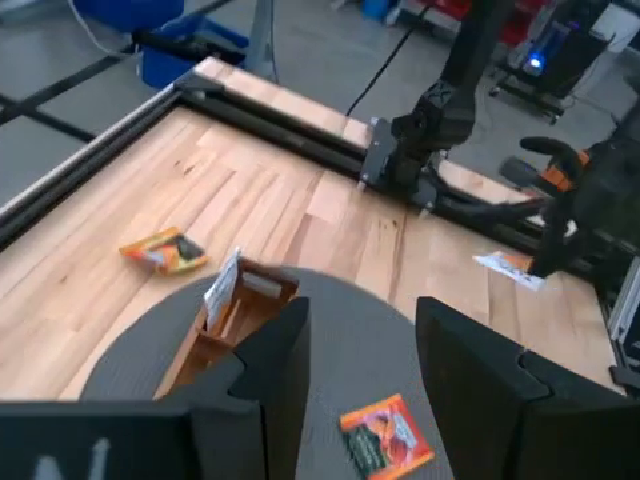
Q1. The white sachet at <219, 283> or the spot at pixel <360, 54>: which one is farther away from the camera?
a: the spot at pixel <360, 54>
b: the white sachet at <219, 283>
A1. a

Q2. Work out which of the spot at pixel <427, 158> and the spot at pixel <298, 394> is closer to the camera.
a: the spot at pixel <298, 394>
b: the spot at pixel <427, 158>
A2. a

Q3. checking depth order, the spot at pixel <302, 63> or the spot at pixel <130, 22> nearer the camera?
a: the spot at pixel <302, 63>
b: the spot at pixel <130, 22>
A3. b

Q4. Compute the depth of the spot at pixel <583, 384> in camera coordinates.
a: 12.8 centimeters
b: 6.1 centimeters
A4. b

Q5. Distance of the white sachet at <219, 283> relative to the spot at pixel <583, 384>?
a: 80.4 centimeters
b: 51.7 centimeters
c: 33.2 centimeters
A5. c

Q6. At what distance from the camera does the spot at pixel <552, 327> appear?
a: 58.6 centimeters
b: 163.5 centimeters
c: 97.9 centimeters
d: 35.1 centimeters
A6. a

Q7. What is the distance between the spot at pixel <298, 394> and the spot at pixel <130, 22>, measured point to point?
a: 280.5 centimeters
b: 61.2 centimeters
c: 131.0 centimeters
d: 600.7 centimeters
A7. a

